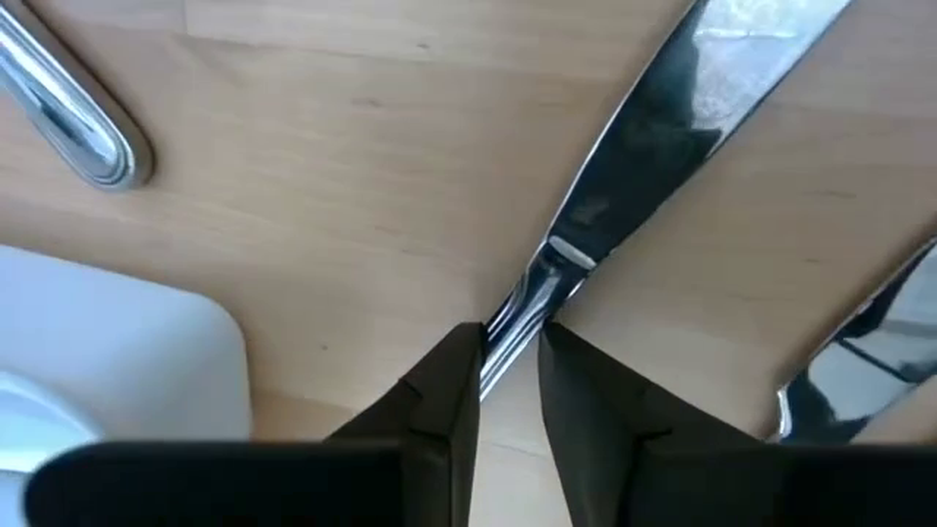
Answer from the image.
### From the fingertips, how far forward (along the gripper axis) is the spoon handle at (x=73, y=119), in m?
~0.009 m

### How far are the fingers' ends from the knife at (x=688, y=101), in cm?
~6.1 cm

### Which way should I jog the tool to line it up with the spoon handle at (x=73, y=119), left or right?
Left

